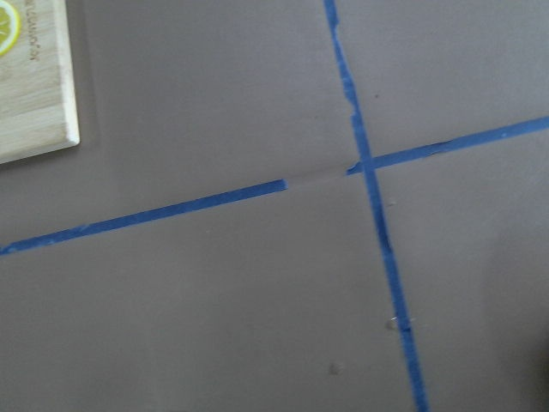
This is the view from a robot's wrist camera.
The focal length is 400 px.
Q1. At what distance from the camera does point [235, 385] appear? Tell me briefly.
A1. Around 33.1cm.

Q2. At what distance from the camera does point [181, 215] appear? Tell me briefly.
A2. Around 35.6cm.

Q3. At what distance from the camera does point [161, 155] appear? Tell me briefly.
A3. Around 36.6cm.

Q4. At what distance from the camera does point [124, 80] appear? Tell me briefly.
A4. Around 38.1cm.

